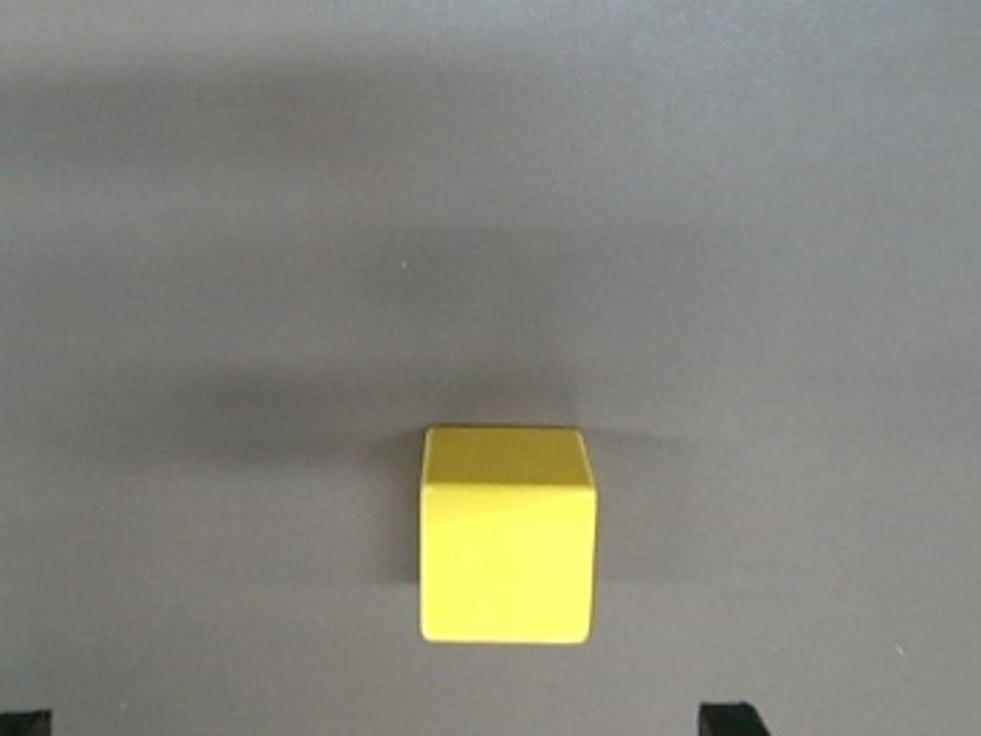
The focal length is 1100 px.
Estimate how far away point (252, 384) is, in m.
0.351
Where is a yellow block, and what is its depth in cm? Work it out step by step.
Pixel: (508, 508)
Edge pixels: (508, 430), (508, 641)
Span in pixels = 641 - 430 = 211 px
Physical span ~ 6.4 cm
Distance = focal length * physical span / span in pixels = 1100 * 6.4 / 211 = 33.4 cm
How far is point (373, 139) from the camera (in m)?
0.329
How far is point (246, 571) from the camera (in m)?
0.367
